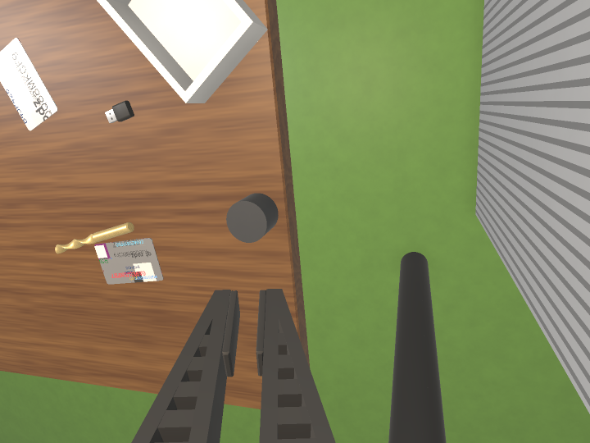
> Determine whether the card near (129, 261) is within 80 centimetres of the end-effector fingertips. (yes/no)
Yes
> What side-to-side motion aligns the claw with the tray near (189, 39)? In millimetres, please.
77 left
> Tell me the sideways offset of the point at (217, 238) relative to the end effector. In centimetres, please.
6.5 left
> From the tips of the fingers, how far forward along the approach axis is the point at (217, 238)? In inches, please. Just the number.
10.1
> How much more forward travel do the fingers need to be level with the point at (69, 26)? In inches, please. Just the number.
14.6
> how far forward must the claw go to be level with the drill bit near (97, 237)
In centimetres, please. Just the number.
28.6
